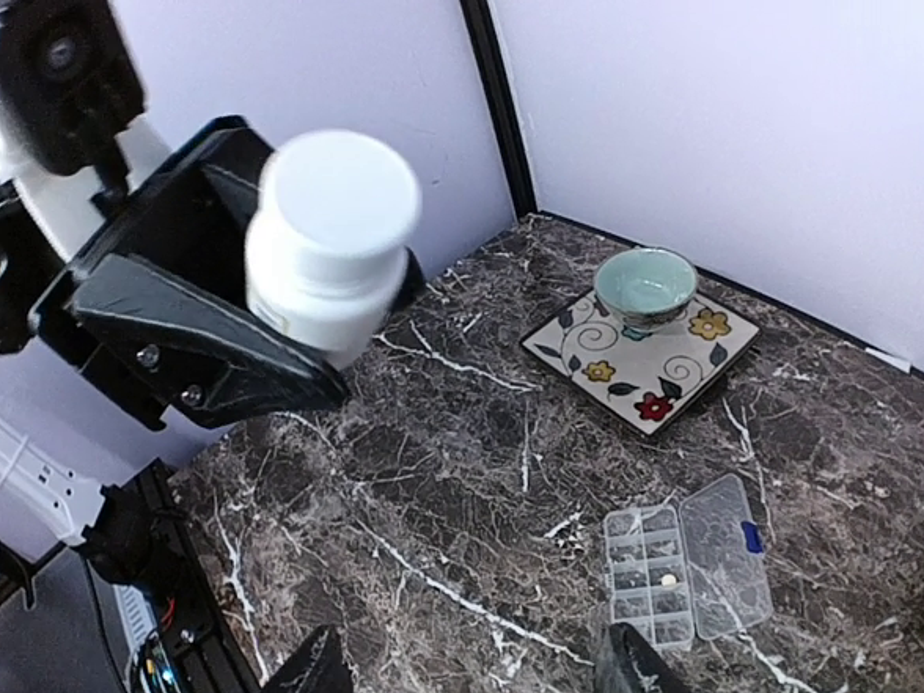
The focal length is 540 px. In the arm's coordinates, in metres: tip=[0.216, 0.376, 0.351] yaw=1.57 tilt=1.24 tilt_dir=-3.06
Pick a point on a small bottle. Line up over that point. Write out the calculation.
Small bottle: pixel (340, 200)
Where the gripper would land: below the picture
Error right in the picture ≈ -0.009 m
Error up in the picture ≈ 0.054 m
Picture right, in the arm's axes = (cos(yaw), sin(yaw)) = (cos(1.57), sin(1.57)) = (0.001, 1.000)
Picture up, in the arm's axes = (-sin(yaw), cos(yaw)) = (-1.000, 0.001)
Move = error right × picture right + error up × picture up = -0.009 × (0.001, 1.000) + 0.054 × (-1.000, 0.001) = (-0.054, -0.009) m
Target = tip + move = (0.216, 0.376) + (-0.054, -0.009) = (0.162, 0.367) m
Length of the move = √((-0.054)² + (-0.009)²) = 0.055 m
Lined up already (within 0.02 m)? 0.055 ≥ 0.02, so no
